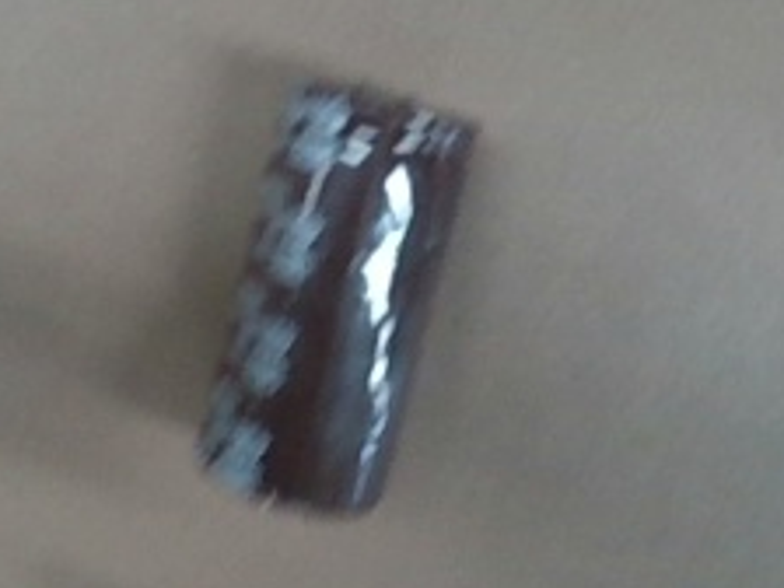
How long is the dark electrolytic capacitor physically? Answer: around 6.2 cm
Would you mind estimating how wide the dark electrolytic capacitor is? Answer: around 2.8 cm
